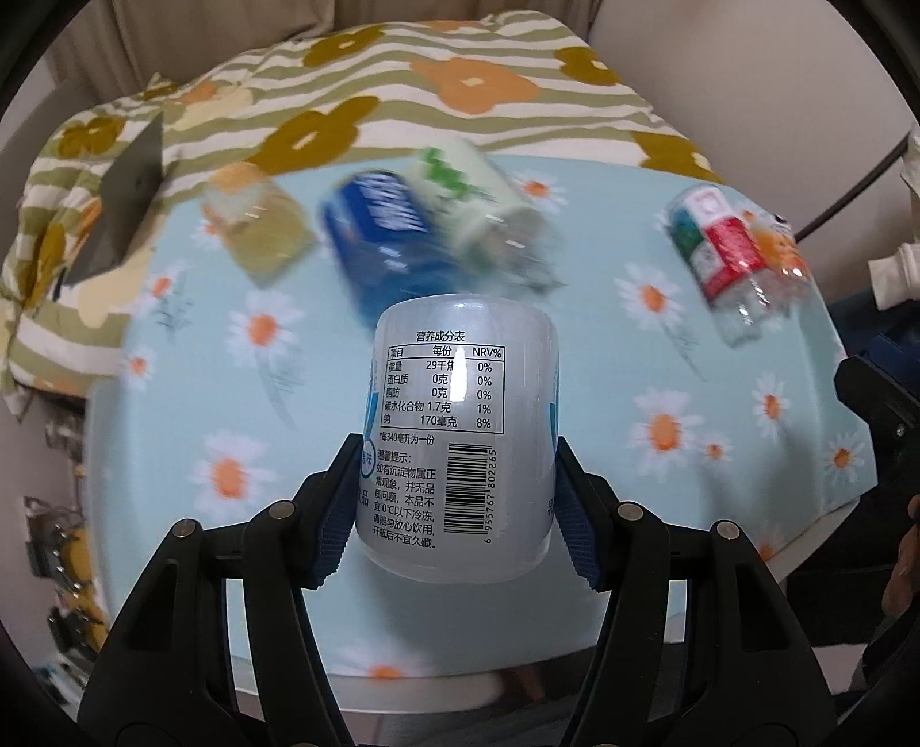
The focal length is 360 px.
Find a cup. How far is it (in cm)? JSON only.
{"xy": [463, 436], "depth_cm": 8.1}
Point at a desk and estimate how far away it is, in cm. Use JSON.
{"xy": [631, 374], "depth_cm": 22.1}
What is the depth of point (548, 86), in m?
0.65
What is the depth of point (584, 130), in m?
0.48
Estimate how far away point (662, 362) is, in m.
0.23
